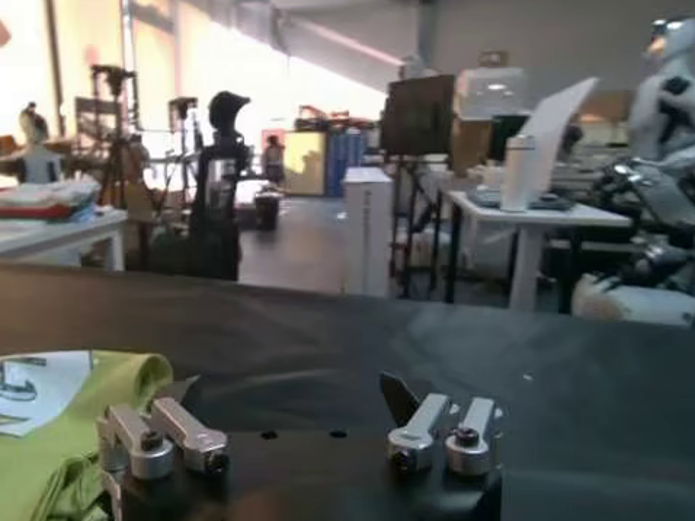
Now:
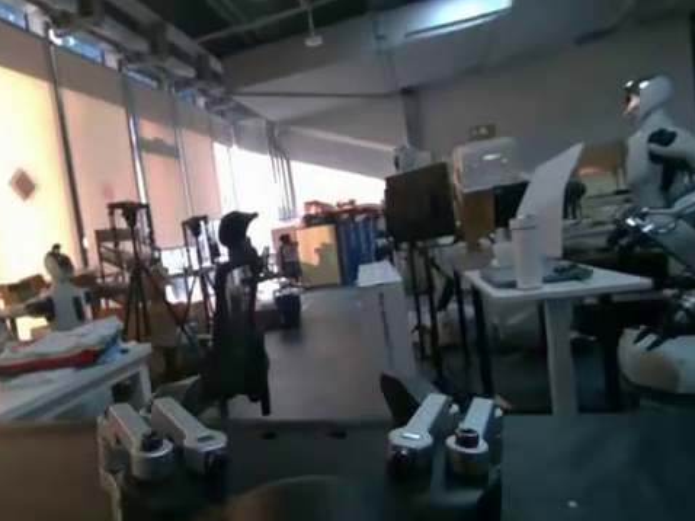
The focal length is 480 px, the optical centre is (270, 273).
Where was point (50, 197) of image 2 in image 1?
[27, 50]
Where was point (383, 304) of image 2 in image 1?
[368, 203]
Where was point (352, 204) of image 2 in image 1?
[346, 115]
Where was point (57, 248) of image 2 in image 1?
[33, 106]
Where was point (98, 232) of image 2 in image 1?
[78, 99]
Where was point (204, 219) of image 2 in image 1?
[193, 101]
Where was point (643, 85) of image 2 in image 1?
[673, 26]
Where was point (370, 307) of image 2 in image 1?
[353, 206]
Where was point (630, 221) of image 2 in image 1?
[619, 169]
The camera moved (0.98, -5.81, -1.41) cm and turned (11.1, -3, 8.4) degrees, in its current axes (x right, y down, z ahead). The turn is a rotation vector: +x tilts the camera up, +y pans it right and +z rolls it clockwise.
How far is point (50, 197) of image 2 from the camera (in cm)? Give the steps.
In image 1: (27, 50)
Lens distortion: small
Without the rotation = (27, 50) rotated by (-11.1, 3, -8.4) degrees = (50, 191)
Shift in y = 191 - 197 = -6 px, too small to triangulate
Depth ≈ 496.0 cm
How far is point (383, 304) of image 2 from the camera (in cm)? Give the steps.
In image 1: (368, 203)
Lens distortion: small
Without the rotation = (368, 203) rotated by (-11.1, 3, -8.4) degrees = (389, 281)
Shift in y = 281 - 304 = -23 px
Pixels from centre = 281 - 273 = 8 px
Depth = (focal length × move down - pixels from centre × move ahead) / shift = (480 × (-5.81) - 8 × (-1.41)) / (-23) = (-2788.8 - (-11.28)) / (-23) = -2777.52 / (-23) = 120.8 cm
